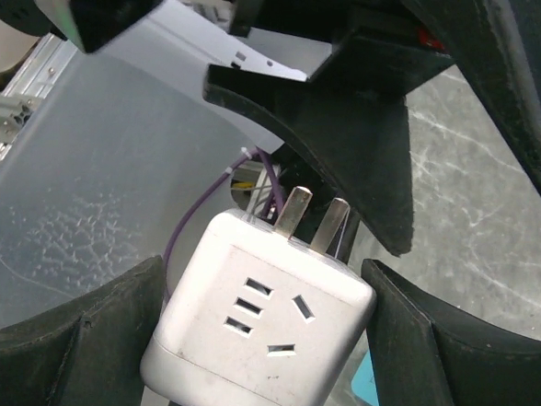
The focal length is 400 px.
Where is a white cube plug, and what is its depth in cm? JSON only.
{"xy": [266, 315], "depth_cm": 11.4}
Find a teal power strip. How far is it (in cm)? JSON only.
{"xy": [363, 384], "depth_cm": 35.3}
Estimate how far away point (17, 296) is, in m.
0.477
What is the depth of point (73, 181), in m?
0.542
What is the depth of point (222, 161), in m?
0.517
